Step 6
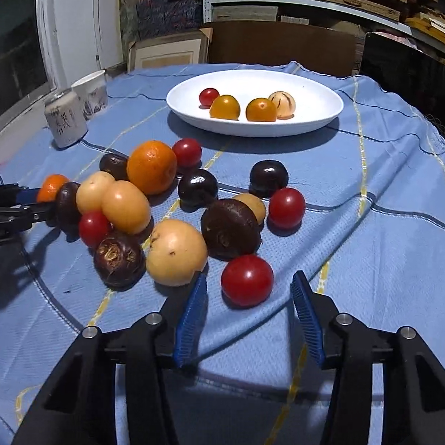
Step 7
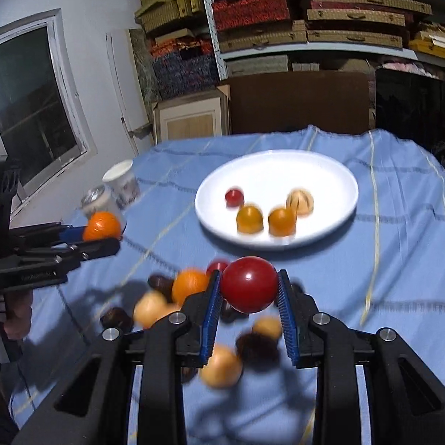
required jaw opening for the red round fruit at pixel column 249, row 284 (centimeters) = 2.8
